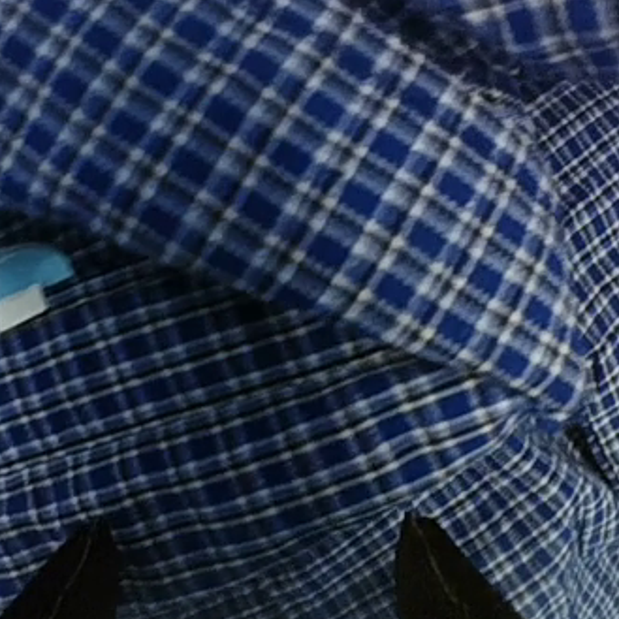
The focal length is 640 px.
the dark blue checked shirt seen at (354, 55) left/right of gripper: right
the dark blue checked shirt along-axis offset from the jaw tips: 0.015 metres
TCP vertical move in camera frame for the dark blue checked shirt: up
